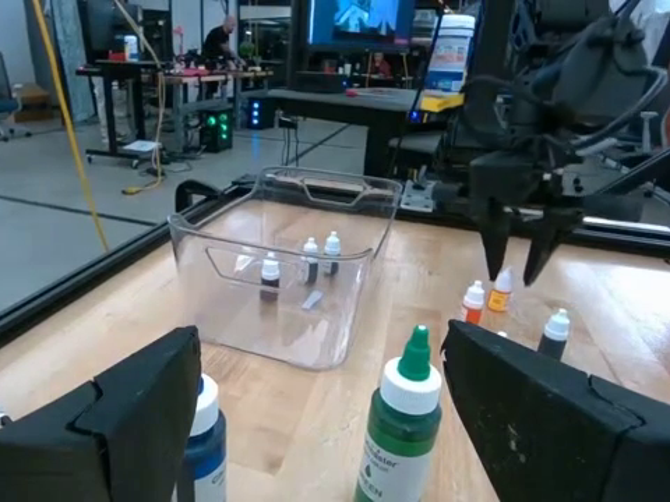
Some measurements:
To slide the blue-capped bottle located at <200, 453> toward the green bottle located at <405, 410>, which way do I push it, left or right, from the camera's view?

Right.

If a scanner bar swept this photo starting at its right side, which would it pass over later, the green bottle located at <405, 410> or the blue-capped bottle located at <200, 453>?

The blue-capped bottle.

